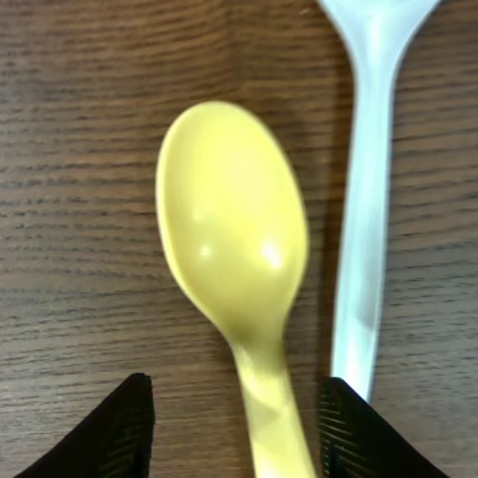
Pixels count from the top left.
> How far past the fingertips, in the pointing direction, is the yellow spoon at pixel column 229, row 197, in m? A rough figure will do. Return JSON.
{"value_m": 0.02}
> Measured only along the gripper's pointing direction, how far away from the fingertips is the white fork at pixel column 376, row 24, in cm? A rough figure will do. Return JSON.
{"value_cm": 3}
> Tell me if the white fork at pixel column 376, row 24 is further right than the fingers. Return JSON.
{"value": true}
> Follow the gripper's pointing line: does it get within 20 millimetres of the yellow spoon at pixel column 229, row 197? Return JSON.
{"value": false}
